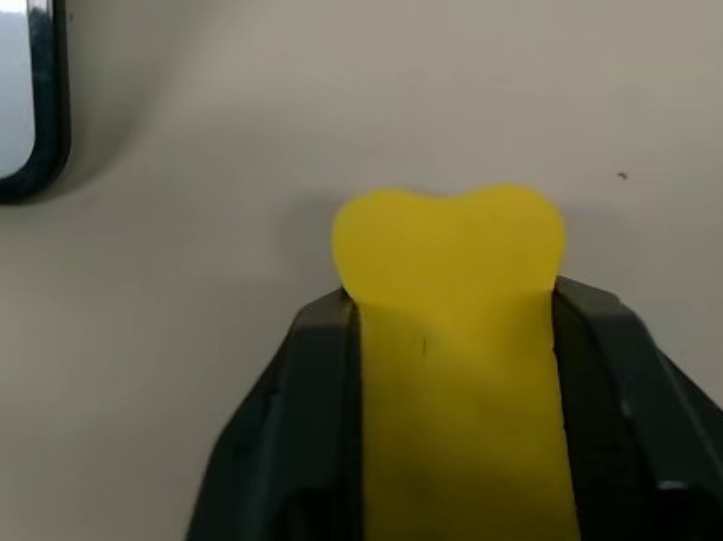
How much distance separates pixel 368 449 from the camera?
0.085 m

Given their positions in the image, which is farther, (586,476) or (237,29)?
(237,29)

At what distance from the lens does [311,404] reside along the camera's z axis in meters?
0.068

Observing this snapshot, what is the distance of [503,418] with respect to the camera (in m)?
0.086

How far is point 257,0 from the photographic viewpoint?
109 millimetres

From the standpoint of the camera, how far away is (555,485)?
84 mm

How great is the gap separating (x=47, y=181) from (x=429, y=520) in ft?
0.245

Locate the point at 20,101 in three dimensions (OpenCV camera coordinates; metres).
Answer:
(-0.049, -0.025, 0.095)

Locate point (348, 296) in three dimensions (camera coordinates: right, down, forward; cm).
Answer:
(-0.2, 0.3, 9.1)

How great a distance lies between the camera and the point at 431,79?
0.112 m

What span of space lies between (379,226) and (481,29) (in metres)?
0.044

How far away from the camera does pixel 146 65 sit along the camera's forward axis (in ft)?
0.353

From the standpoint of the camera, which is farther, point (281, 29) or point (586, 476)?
point (281, 29)

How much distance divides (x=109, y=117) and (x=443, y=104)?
0.055m

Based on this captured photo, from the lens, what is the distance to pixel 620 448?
67 mm

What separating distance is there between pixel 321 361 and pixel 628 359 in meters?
0.034

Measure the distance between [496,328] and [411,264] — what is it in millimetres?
14

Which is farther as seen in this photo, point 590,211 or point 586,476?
point 590,211

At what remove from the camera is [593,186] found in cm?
11.3

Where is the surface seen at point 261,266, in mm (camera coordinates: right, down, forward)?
(-17, -1, 111)

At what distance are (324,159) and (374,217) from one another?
0.022m
